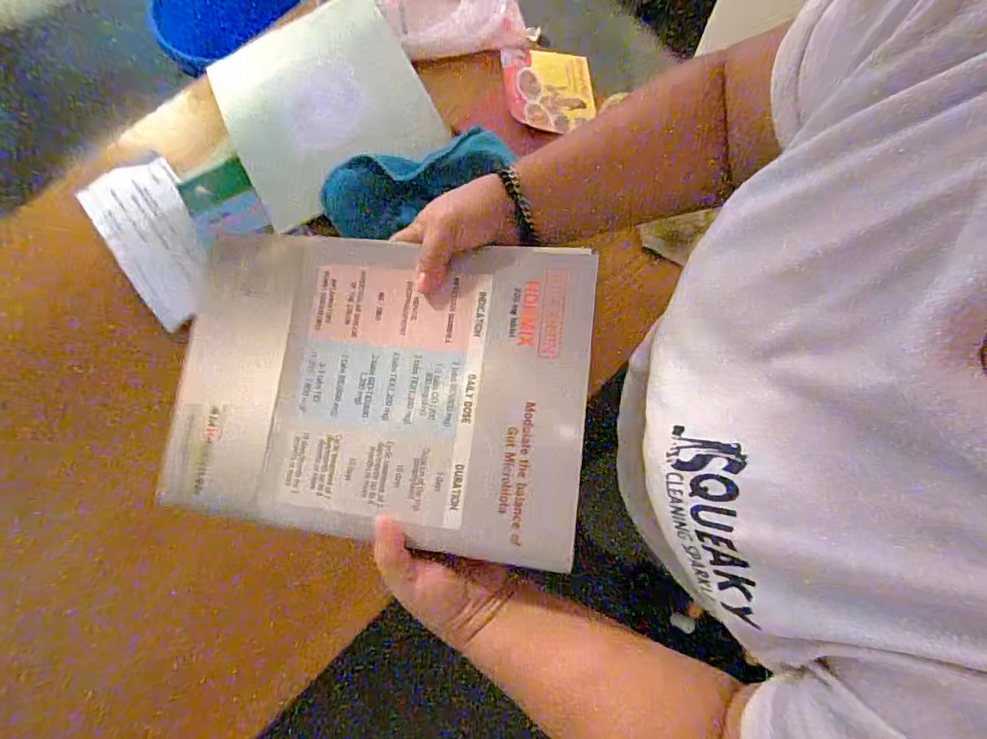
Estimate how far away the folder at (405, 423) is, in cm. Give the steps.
Opposite edges: (174, 404), (585, 404)
Actual size ≈ 29.0 cm
Size in the image = 585 − 174 = 411 px
Focal length ≈ 490 px
Depth = focal length × actual size ÷ size in the image = 490 × 29.0 ÷ 411 = 34.6 cm
